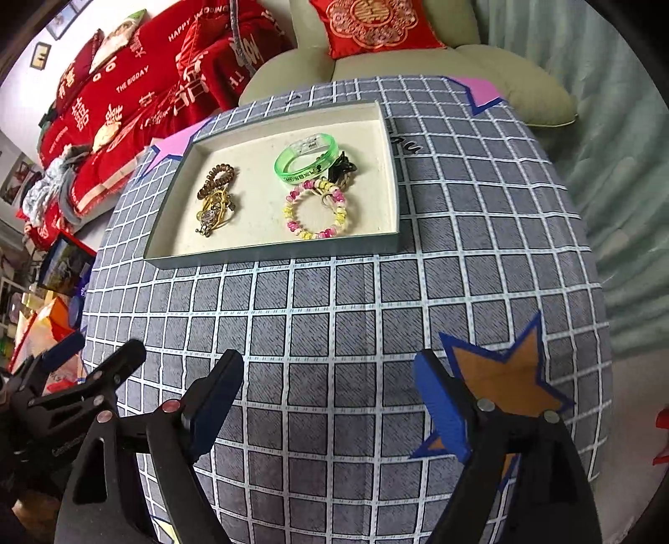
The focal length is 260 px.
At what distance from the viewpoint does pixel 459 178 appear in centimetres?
23.8

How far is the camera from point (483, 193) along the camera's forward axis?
22.6cm

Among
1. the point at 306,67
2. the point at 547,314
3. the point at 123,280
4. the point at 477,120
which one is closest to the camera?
the point at 547,314

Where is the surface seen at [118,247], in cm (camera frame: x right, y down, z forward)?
(-36.6, -6.8, 33.8)

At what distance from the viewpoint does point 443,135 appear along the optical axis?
0.264 metres

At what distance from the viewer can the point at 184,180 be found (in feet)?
1.046

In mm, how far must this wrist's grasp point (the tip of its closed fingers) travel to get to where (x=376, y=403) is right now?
88

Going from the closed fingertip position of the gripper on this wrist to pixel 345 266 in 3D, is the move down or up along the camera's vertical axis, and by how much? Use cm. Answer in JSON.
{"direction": "up", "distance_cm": 5.4}

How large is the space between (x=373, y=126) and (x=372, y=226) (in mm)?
162

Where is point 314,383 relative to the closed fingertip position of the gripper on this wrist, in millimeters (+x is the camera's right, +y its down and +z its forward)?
(-12, 44, 73)

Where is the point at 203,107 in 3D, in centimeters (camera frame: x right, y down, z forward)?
(-43.7, -62.9, 66.9)

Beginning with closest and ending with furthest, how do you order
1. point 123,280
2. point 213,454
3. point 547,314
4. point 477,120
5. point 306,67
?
point 547,314 → point 213,454 → point 477,120 → point 123,280 → point 306,67

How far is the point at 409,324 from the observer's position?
0.664ft

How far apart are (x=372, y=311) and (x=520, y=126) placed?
0.355 metres

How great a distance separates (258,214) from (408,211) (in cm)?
16.0

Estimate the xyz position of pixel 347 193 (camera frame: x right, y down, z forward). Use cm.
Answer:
(2.0, -9.7, 25.6)

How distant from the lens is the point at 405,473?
0.160 metres

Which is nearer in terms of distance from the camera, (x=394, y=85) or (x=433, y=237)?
(x=433, y=237)

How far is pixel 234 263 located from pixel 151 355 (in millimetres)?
156

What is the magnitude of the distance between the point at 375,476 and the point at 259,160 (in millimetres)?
374

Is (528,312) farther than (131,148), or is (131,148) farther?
(131,148)

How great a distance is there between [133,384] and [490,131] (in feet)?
1.914

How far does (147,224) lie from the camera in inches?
13.08

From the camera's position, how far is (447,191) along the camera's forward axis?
0.770ft

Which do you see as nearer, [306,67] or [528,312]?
[528,312]

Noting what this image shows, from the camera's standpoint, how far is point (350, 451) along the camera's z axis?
0.582ft

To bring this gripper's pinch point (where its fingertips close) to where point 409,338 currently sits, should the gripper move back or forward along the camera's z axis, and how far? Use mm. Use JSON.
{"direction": "forward", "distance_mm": 70}
